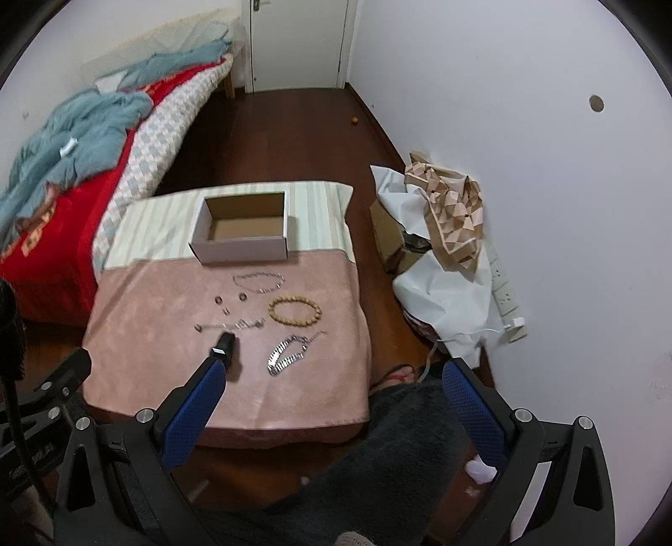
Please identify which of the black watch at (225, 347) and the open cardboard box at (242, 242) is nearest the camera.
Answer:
black watch
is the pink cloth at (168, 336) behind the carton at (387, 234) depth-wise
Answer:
No
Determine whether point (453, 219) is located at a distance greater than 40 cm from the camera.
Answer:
Yes
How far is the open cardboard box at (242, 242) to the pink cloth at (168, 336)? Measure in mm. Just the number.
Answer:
222
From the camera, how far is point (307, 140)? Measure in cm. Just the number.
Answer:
143.8
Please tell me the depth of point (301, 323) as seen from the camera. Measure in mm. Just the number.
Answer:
433
